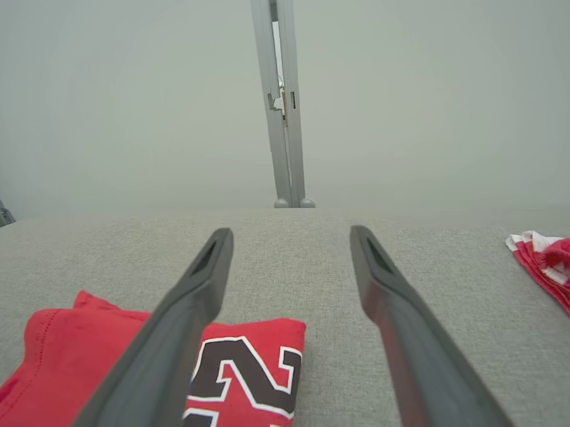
The spot at (121,159) or the spot at (529,204), which one's closer? The spot at (529,204).
Which object, the spot at (385,29) or the spot at (502,206), has more distance to the camera? The spot at (502,206).
How far does the camera sit from the spot at (526,133)? Use millimeters. 607 mm.
how far away is the spot at (310,144) from the camera in this shot
Use millimeters. 700 mm.
